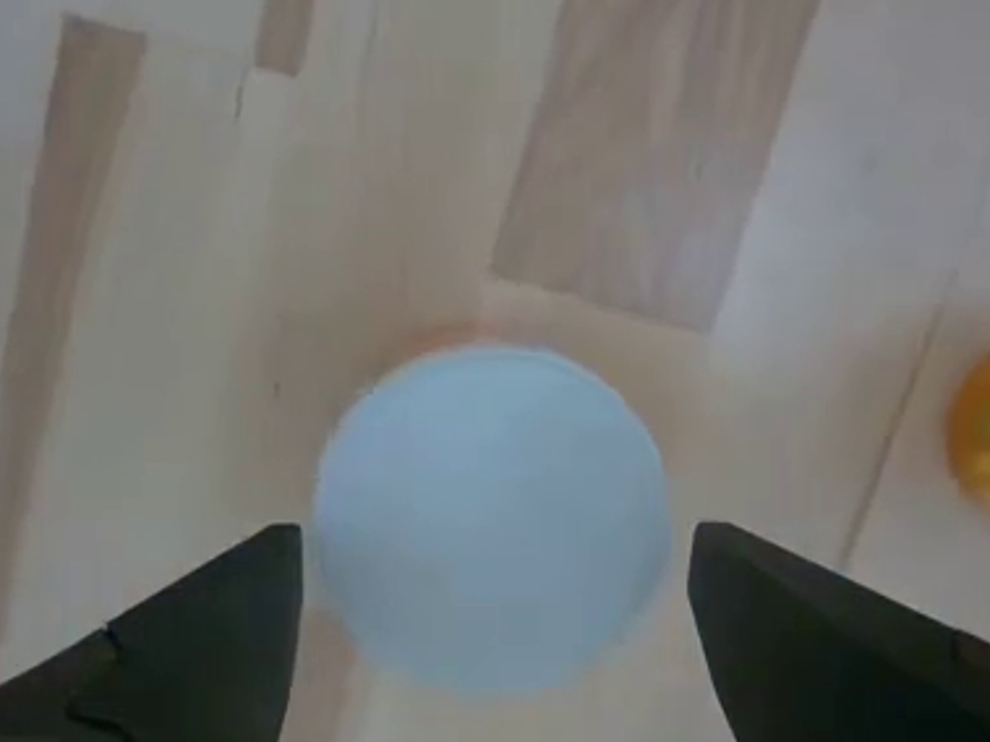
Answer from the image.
> Planning a pinch grasp on the white cap located at x=489, y=516: how wide is it?
4.4 centimetres
> How far away from the viewer does the white cap located at x=489, y=516 sit?
10.5 centimetres
